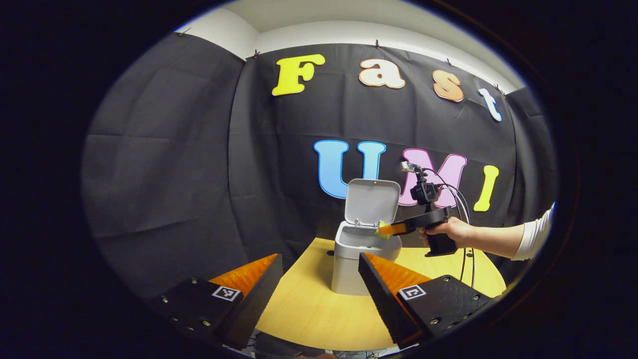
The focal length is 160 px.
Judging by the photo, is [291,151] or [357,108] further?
[291,151]

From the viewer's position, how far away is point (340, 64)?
1.985 ft

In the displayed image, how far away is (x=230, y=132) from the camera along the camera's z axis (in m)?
0.69

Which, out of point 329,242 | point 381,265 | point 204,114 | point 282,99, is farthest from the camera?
point 329,242

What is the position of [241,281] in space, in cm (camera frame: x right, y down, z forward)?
(-5.6, 7.9, 8.5)

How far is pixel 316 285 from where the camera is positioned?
0.54 meters

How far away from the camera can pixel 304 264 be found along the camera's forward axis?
698 millimetres

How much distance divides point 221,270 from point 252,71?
4.416ft

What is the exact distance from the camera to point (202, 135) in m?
0.56

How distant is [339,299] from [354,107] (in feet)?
3.10

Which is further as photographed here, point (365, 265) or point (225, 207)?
point (225, 207)

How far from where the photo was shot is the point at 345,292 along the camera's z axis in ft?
1.58

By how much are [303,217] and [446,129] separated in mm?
963

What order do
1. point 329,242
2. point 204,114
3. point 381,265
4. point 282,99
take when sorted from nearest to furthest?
point 381,265 → point 204,114 → point 282,99 → point 329,242

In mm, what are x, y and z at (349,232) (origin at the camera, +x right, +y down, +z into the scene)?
(125, 221, 614)

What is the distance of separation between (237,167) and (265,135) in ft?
0.81

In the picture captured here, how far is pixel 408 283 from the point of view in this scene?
0.245 ft

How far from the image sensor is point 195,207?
1.903 feet

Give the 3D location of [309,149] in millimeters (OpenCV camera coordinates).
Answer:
(-48, -199, 768)

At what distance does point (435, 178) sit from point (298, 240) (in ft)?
2.97

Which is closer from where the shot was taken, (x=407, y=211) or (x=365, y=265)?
(x=365, y=265)

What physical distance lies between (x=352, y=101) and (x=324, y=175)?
44.3 cm

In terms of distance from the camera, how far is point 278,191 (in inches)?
35.31
